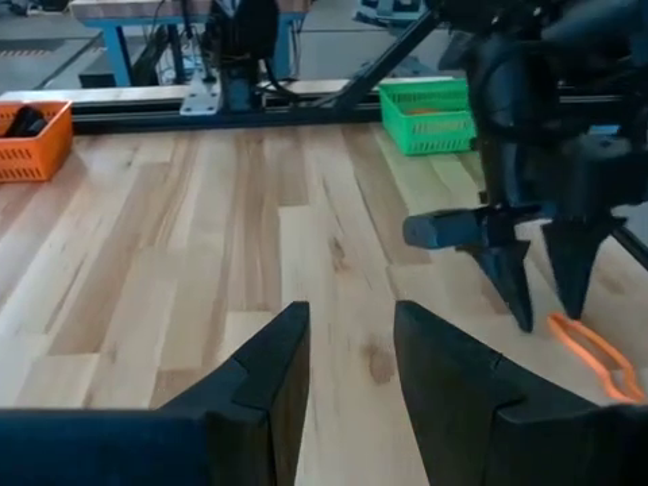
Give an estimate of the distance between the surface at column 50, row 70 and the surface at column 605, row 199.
413.9 cm.
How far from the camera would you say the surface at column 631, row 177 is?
24.5 cm.
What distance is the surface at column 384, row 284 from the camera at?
36.6 cm.
